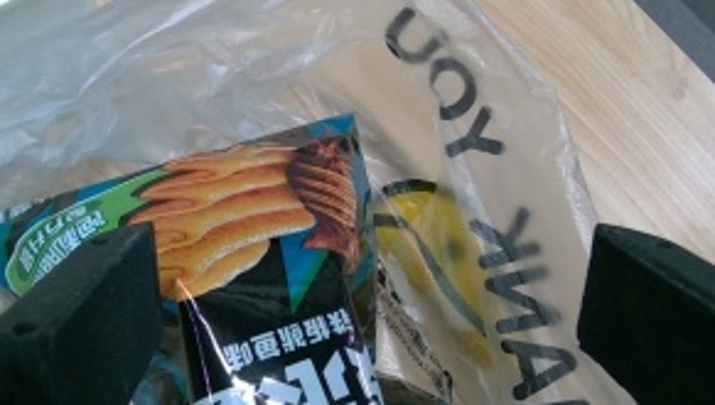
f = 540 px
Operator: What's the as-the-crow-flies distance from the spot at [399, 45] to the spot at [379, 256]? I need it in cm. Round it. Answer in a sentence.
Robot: It comes to 10 cm.
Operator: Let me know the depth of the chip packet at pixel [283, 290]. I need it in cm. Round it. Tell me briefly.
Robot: 14 cm from the camera.
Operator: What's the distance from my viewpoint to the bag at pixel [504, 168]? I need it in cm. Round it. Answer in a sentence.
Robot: The camera is 23 cm from the bag at pixel [504, 168].
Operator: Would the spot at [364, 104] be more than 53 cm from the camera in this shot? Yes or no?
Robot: no
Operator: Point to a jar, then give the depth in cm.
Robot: There isn't a jar in this view.
